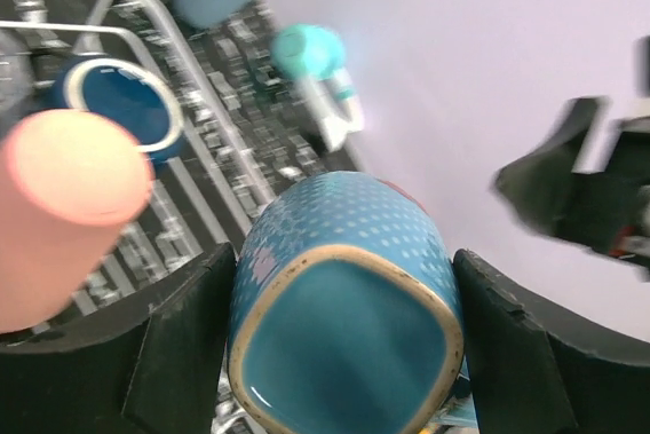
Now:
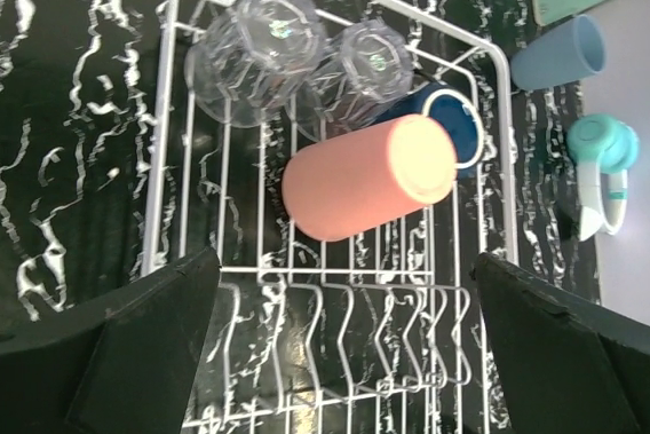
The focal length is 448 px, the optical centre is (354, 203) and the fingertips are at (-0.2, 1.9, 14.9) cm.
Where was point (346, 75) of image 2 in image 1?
out of view
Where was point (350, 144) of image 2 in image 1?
out of view
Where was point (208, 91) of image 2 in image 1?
out of view
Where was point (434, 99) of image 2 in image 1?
[80, 78]
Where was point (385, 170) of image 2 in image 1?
[34, 208]
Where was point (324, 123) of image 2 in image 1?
out of view
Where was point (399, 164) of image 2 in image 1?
[51, 192]
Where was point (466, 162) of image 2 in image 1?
[162, 139]
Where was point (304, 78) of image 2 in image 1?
out of view
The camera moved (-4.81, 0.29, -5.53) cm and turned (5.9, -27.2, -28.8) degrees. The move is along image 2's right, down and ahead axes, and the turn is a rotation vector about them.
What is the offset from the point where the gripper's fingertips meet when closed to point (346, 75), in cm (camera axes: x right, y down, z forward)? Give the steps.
In image 1: out of view, so can't triangulate
Depth by eye ≈ 32.9 cm
Right of the camera = (x - centre x) * depth / focal length = (346 - 354) * 32.9 / 448 = -0.6 cm
Down from the camera = (y - centre y) * depth / focal length = (75 - 203) * 32.9 / 448 = -9.4 cm
From the fingertips = (right, down, depth) - fingertips = (-0.6, -9.4, 32.9) - (-0.2, 1.9, 14.9) = (-0.4, -11.3, 18.0) cm
If I closed now, would that point be between the fingertips? no
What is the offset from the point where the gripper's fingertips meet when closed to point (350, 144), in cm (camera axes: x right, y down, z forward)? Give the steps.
In image 1: out of view, so can't triangulate
Depth by eye ≈ 31.4 cm
Right of the camera = (x - centre x) * depth / focal length = (350 - 354) * 31.4 / 448 = -0.3 cm
Down from the camera = (y - centre y) * depth / focal length = (144 - 203) * 31.4 / 448 = -4.1 cm
From the fingertips = (right, down, depth) - fingertips = (-0.3, -4.1, 31.4) - (-0.2, 1.9, 14.9) = (-0.1, -6.0, 16.5) cm
If I closed now, would that point be between the fingertips? no
